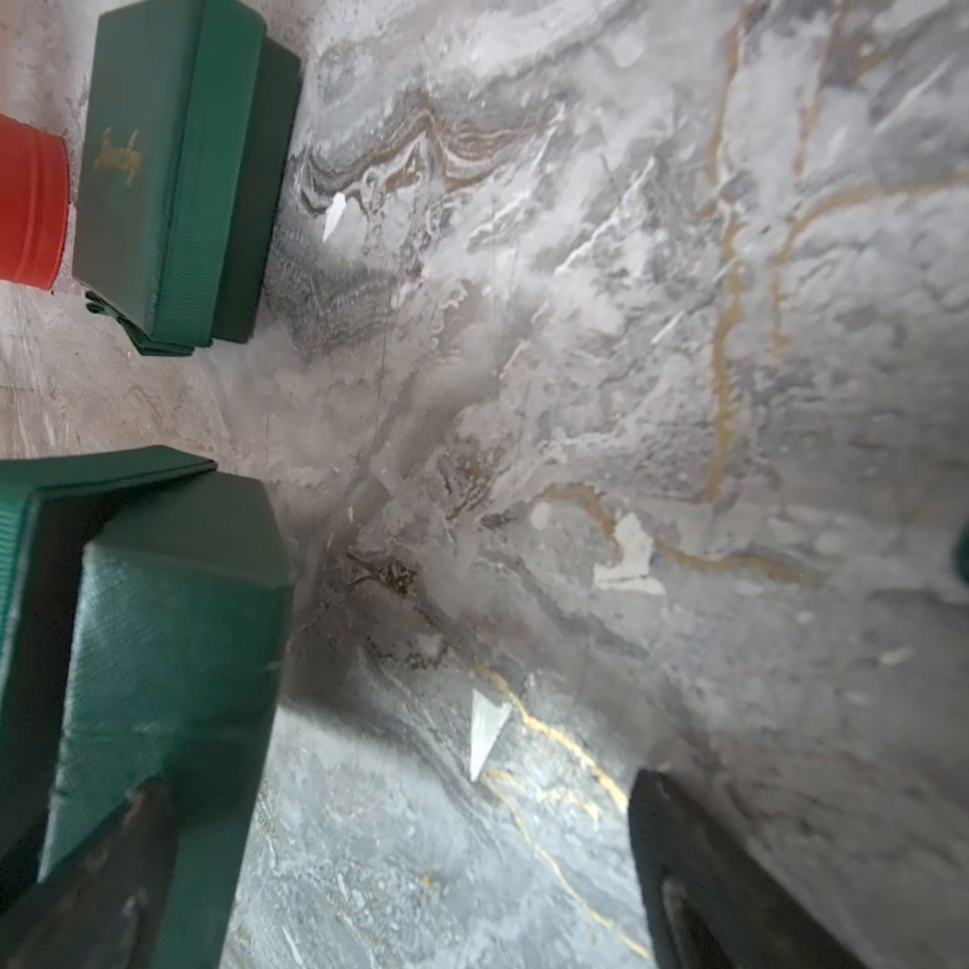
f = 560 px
Relative to my fingers, the marble seen at (x=705, y=271) is on my right.
Ignoring sideways offset, the marble seen at (x=705, y=271) is ahead of the fingertips along the gripper's axis by 1.4 inches.
In the end effector frame, the vertical misalignment between the approach axis and the marble seen at (x=705, y=271) is 3.0 inches up.
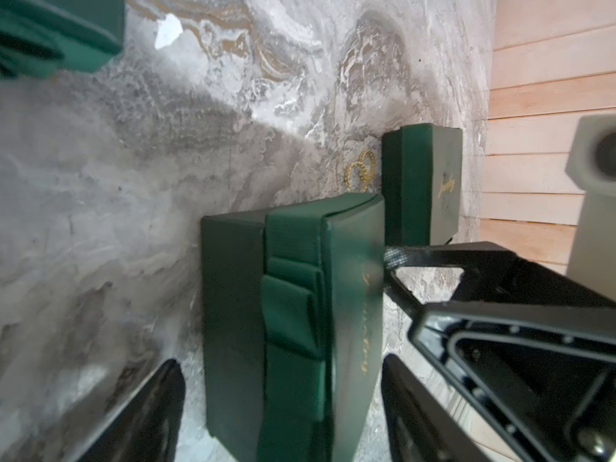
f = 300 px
Relative to my fingers, the marble seen at (x=37, y=193) is on my left.
Ignoring sideways offset, the green lift-off lid box seen at (x=291, y=261) is ahead of the fingertips along the gripper's axis by 0.2 inches.
In the end effector frame, the vertical misalignment between the approach axis and the green lift-off lid box seen at (x=291, y=261) is 1.4 inches up.
